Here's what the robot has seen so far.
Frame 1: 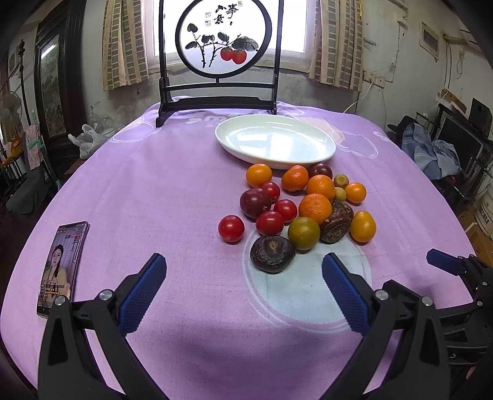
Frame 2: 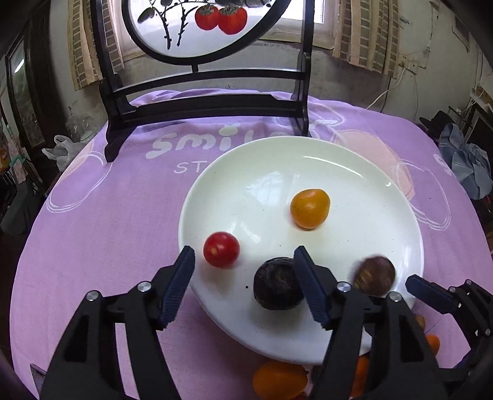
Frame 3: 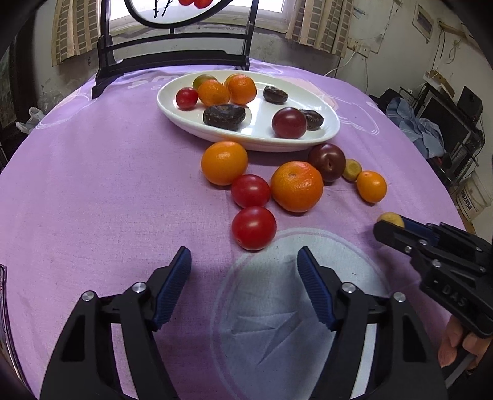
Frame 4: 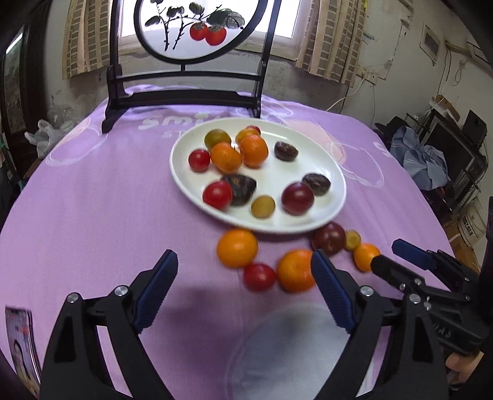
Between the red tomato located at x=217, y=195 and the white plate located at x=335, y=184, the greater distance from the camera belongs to the white plate.
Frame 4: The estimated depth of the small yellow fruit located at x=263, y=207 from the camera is 20.7 cm.
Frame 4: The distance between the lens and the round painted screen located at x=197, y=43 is 26.9 cm.
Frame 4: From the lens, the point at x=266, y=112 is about 44.5 cm away.
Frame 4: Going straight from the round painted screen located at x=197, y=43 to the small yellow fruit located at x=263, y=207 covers 34.6 cm.
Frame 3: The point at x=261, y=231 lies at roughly 12.0 cm from the camera.
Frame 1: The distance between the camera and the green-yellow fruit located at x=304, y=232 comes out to 19.4 cm.
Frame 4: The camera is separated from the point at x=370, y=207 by 27.3 cm.
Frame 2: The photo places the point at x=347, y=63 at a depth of 63.0 cm.
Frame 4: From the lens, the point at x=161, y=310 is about 14.2 cm away.
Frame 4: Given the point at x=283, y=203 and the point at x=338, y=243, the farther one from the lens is the point at x=283, y=203.
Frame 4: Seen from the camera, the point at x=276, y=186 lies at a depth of 26.6 cm.
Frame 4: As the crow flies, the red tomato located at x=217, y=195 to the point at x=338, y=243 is 14.1 cm.
